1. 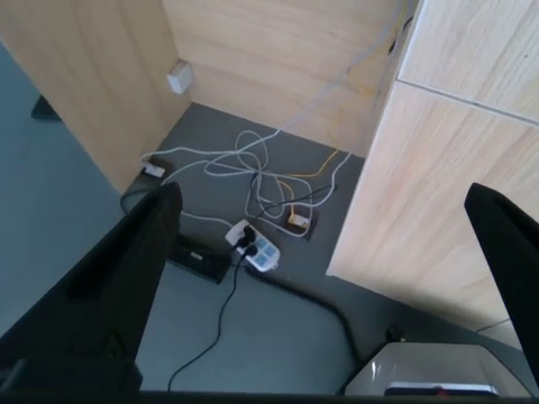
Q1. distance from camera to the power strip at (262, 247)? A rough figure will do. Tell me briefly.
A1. About 103 centimeters.

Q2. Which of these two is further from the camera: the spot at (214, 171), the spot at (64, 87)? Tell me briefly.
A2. The spot at (214, 171) is the farther one.

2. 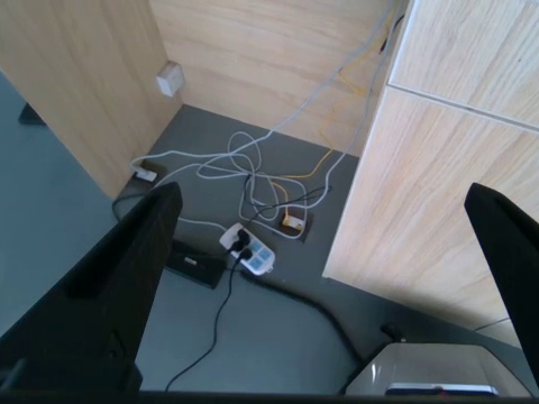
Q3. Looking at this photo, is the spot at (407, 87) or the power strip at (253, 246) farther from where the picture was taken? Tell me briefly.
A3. It would be the power strip at (253, 246).

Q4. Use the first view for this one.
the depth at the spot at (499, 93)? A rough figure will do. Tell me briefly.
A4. It's roughly 37 centimeters from the lens.

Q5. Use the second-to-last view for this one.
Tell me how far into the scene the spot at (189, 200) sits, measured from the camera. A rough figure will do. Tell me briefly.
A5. It's roughly 113 centimeters from the lens.

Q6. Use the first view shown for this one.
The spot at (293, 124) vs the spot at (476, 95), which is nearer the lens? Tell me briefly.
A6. The spot at (476, 95) is closest.

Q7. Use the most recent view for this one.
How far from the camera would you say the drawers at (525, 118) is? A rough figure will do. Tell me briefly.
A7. Depth: 37 centimeters.

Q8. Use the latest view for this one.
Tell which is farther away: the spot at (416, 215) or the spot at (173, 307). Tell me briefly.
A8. That's the spot at (173, 307).

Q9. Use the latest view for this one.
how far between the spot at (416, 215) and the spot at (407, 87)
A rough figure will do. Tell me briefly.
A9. Approximately 26 centimeters.

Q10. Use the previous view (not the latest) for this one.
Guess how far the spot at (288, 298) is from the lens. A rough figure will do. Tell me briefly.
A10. 99 centimeters.

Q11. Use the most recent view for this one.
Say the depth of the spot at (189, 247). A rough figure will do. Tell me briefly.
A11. 105 centimeters or so.

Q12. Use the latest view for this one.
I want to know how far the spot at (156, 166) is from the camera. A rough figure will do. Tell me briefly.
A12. 116 centimeters from the camera.

